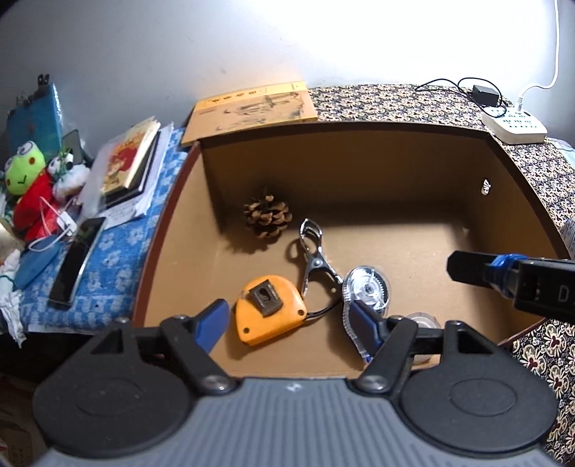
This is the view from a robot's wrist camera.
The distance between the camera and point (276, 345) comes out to 22.6cm.
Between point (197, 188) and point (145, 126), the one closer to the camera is point (197, 188).
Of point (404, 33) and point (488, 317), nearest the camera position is point (488, 317).
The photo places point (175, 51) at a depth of 44.6cm.
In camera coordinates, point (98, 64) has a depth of 41.2cm.
